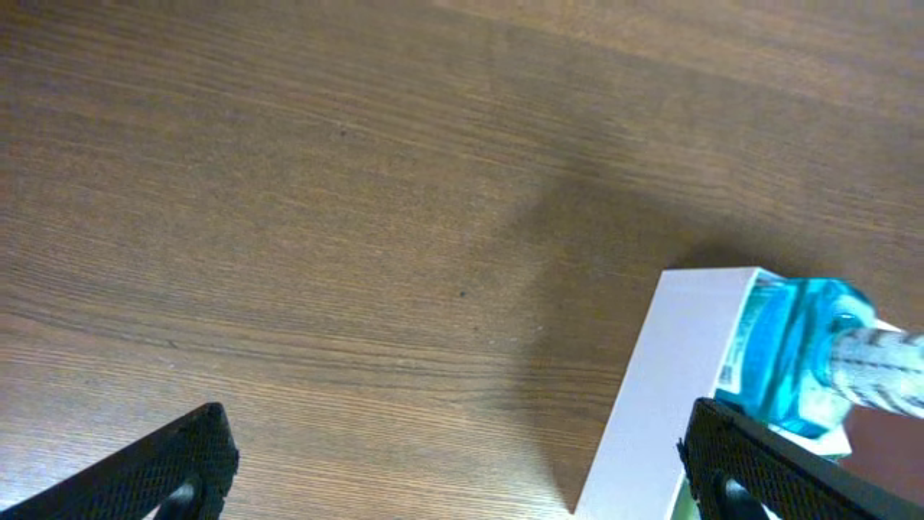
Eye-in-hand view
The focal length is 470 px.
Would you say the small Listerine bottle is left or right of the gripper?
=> right
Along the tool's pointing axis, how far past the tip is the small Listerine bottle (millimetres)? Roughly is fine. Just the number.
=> 98
